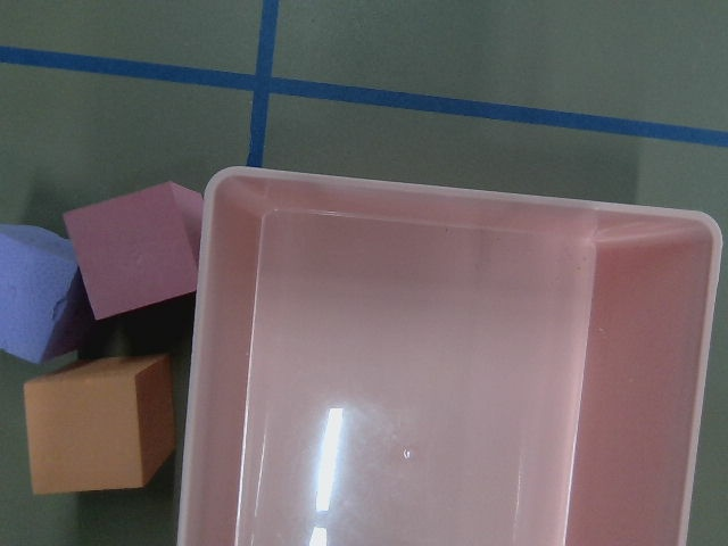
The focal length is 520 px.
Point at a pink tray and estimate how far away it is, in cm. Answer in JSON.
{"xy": [455, 377], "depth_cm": 35.1}
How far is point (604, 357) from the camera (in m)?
0.33
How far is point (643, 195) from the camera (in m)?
0.35
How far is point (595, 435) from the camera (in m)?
0.34
